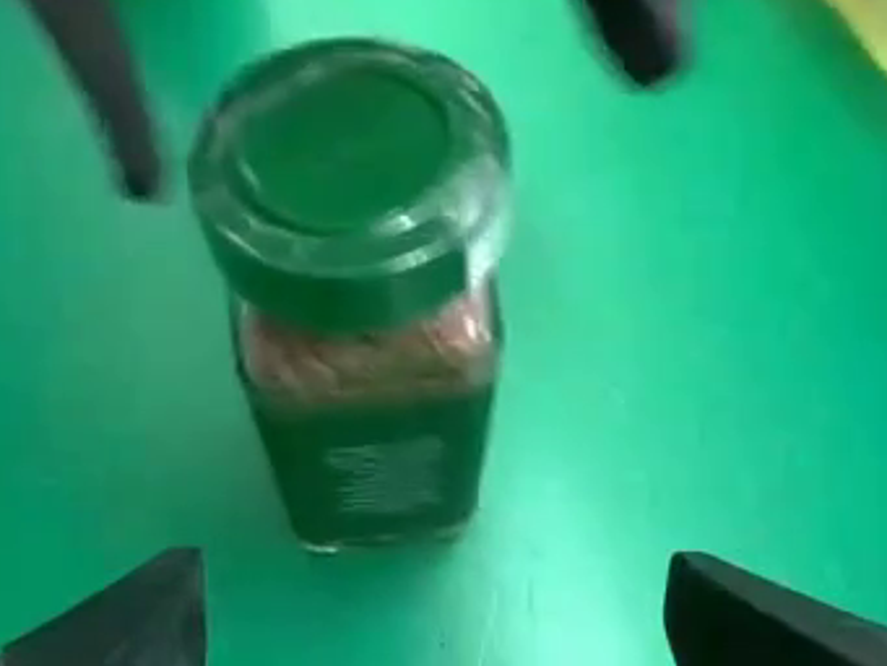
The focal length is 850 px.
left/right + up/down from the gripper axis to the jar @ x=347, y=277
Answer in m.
The sideways and vertical offset from the gripper's axis to the jar @ x=347, y=277 is 0.013 metres to the left and 0.037 metres up.

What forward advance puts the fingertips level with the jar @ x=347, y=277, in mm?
Close to 13 millimetres.

